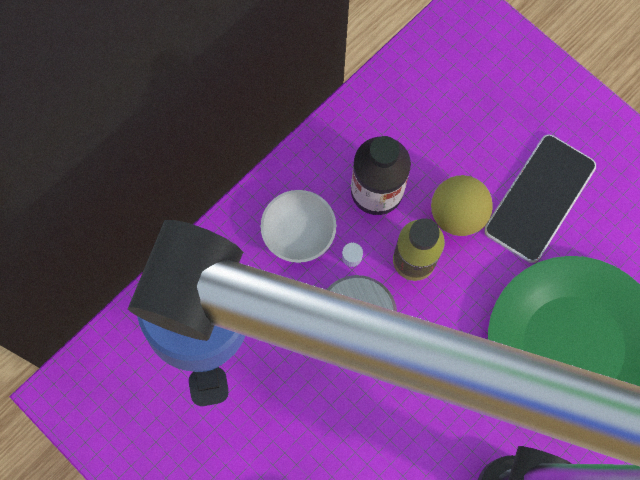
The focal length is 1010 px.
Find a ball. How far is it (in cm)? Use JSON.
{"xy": [461, 205], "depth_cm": 107.0}
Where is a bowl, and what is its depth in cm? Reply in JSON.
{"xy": [298, 226], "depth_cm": 112.6}
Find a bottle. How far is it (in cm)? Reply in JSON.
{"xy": [418, 249], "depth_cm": 102.7}
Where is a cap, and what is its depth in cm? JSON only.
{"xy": [352, 254], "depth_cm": 110.1}
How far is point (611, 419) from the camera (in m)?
0.508
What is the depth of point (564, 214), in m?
1.127
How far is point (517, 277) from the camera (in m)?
1.094
